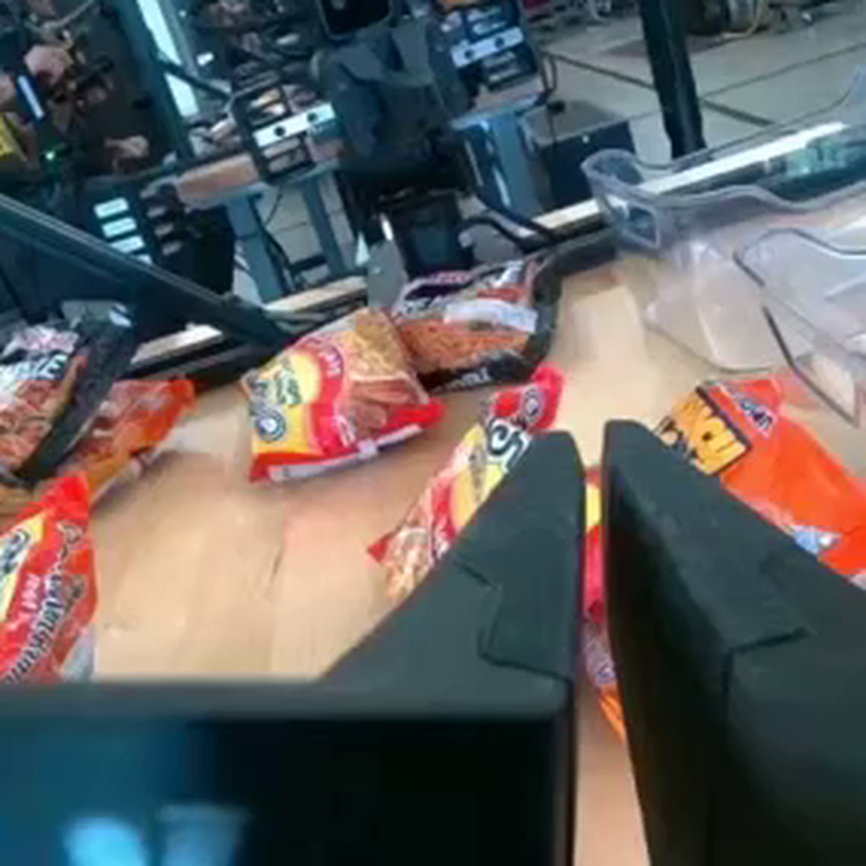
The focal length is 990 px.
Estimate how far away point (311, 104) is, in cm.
58.8
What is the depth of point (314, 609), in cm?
43.1
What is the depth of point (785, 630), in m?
0.07
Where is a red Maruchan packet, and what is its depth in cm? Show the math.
Location: (338, 399)
Opposite edges: (253, 439), (407, 361)
Size in the image = sqrt((407 - 253)**2 + (439 - 361)**2) = 173 px
True size ~ 10.0 cm
Distance = focal length * true size / size in the image = 990 * 10.0 / 173 = 57.2 cm
